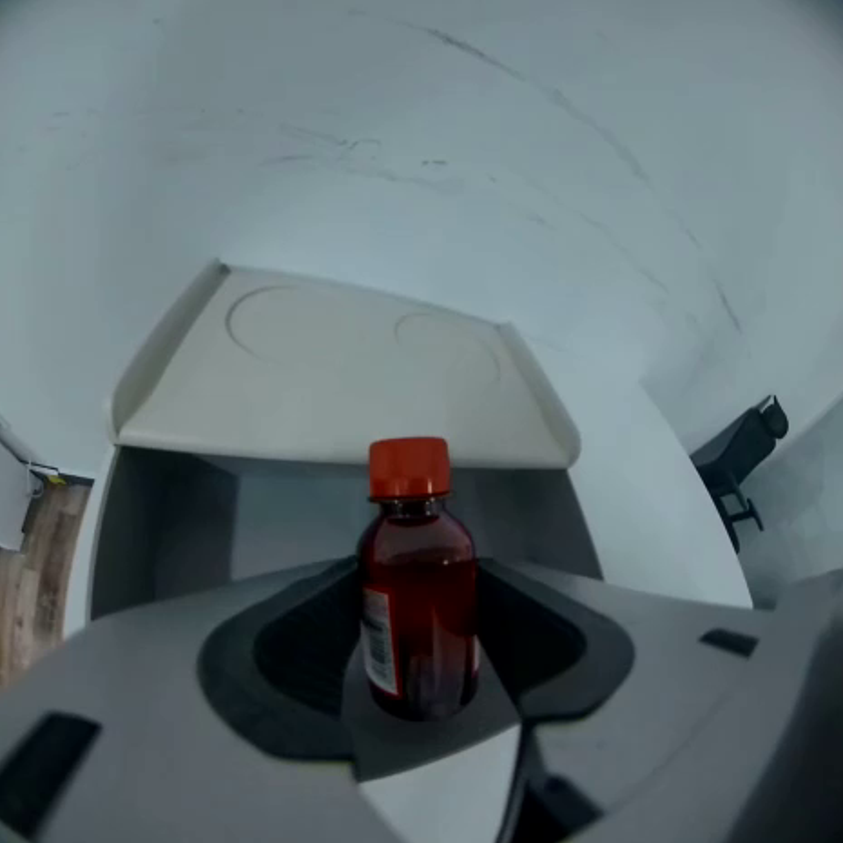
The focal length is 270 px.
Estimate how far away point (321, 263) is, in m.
0.272
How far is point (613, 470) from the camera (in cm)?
27.7
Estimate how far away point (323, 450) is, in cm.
9.5
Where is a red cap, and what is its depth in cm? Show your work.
Position in the image: (406, 468)
Edges: (408, 437), (411, 499)
Apparent size = sqrt((411 - 408)**2 + (499 - 437)**2) = 62 px
Physical size ~ 2.2 cm
Depth = focal length * physical size / apparent size = 270 * 2.2 / 62 = 9.6 cm
